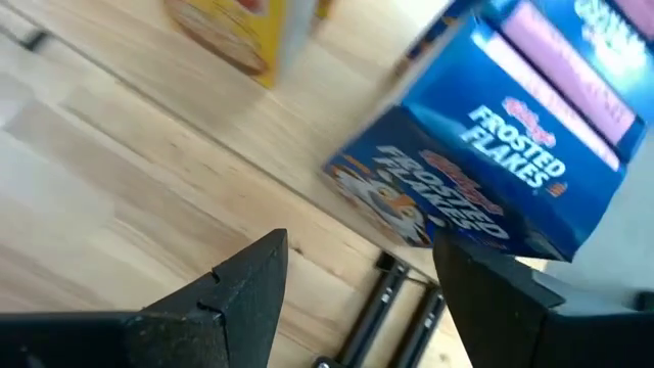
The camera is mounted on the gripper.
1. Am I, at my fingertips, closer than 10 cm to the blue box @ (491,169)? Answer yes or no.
yes
